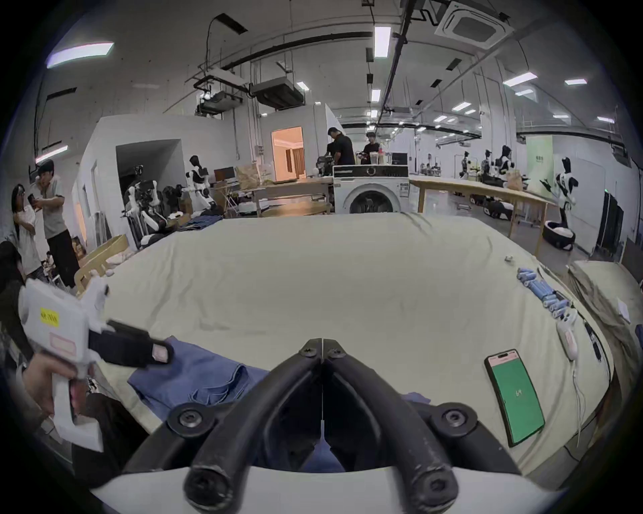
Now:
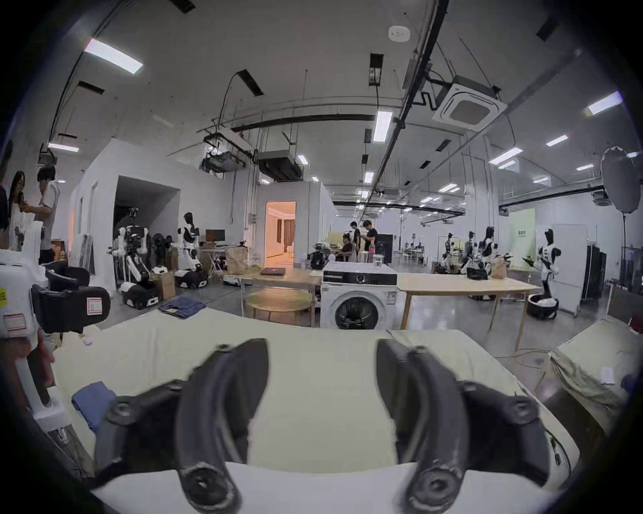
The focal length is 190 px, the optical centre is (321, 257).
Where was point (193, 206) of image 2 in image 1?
[197, 150]
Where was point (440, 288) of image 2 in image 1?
[453, 183]
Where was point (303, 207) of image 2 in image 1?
[310, 132]
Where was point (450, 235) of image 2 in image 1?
[466, 153]
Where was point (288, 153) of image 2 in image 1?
[285, 79]
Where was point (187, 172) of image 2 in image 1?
[183, 121]
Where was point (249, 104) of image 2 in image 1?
[234, 42]
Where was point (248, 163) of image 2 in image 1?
[245, 97]
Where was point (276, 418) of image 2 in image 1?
[289, 270]
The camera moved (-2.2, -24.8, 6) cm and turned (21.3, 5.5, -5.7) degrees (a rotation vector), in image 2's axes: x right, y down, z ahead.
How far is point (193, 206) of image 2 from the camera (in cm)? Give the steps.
Match in image 1: (197, 150)
Lens distortion: too large to triangulate
Depth by eye ≈ 443.9 cm
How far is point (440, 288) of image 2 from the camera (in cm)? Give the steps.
Match in image 1: (453, 183)
Lens distortion: too large to triangulate
Depth by eye ≈ 133.1 cm
